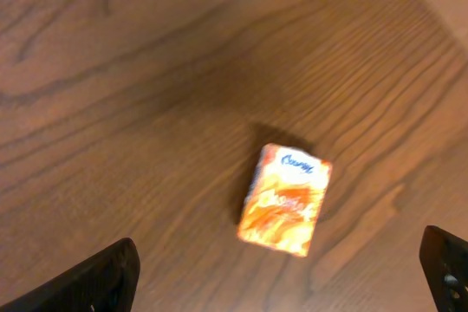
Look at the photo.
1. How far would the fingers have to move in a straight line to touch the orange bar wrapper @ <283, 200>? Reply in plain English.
About 4.5 inches.
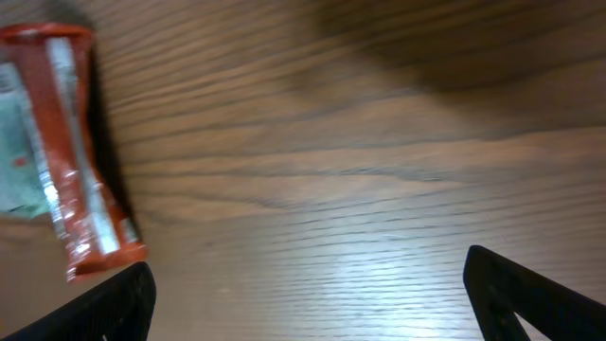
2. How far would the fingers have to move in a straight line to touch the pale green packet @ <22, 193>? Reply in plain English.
About 8.6 inches.
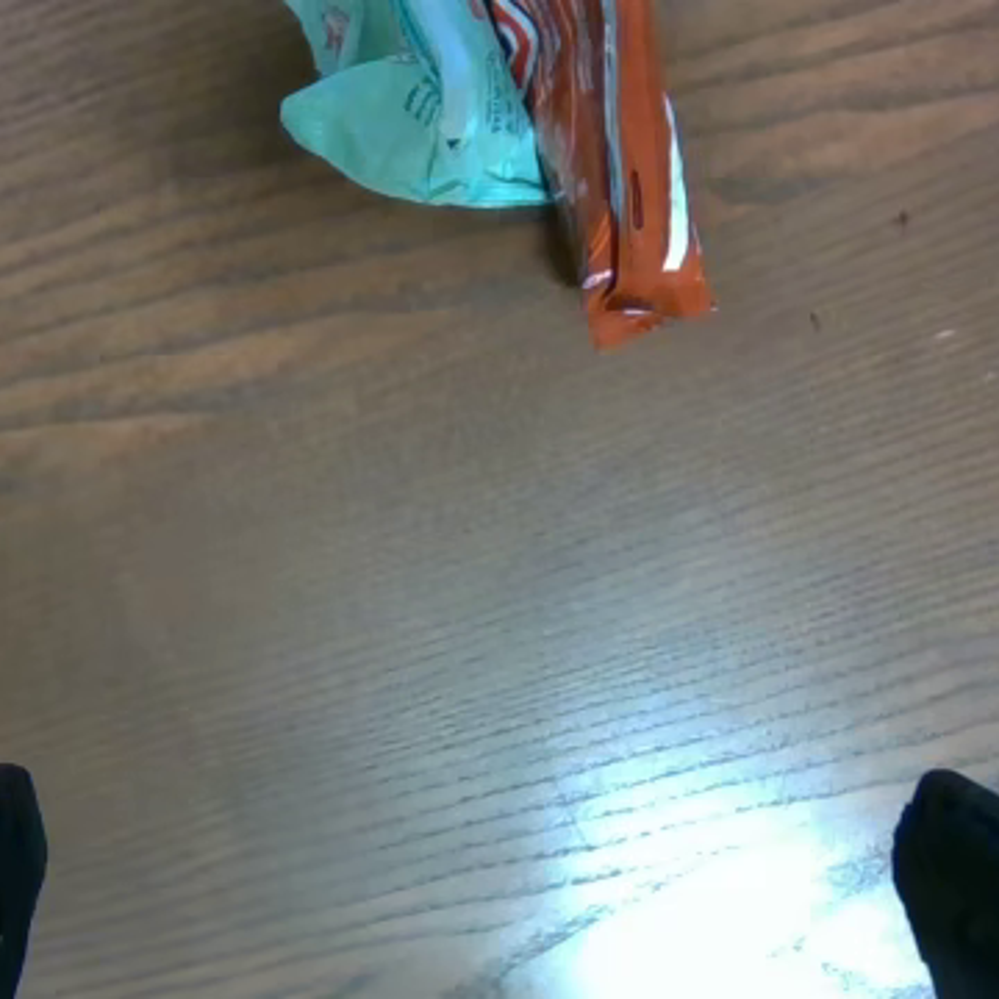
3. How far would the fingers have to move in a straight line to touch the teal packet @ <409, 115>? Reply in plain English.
About 7.2 inches.
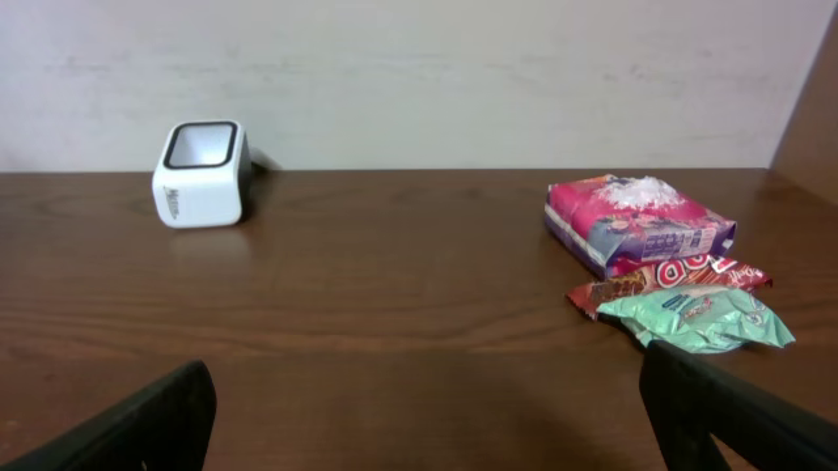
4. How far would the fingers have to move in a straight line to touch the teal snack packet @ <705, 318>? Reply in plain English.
About 11.8 inches.
